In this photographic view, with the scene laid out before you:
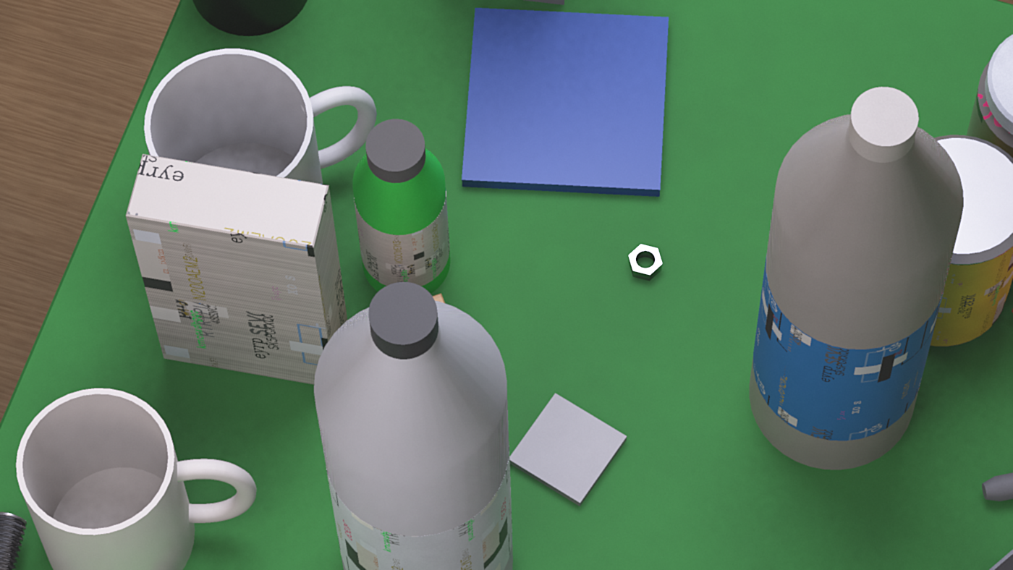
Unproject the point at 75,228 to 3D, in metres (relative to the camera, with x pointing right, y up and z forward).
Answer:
(-0.338, 0.044, 2.561)

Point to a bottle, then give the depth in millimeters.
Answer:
[853,283], 1514 millimeters

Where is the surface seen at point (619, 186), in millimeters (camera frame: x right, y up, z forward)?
(62, 54, 1784)

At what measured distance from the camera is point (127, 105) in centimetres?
260.7

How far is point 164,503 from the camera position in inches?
63.73

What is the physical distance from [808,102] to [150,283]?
0.392m

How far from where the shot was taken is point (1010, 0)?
2.637 m

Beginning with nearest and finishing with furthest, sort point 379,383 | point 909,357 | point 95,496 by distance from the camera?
point 379,383
point 909,357
point 95,496

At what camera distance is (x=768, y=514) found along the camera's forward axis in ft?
5.609

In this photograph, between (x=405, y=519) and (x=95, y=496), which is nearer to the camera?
(x=405, y=519)

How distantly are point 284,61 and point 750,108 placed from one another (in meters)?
0.261

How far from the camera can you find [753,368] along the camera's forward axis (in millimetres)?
1701

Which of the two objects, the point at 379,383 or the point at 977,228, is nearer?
the point at 379,383

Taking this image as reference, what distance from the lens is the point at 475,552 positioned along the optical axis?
5.209 ft

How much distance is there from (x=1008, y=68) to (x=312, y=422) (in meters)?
0.409

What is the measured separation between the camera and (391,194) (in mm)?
1667

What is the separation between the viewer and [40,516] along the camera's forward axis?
5.269 ft

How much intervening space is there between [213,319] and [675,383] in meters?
0.249
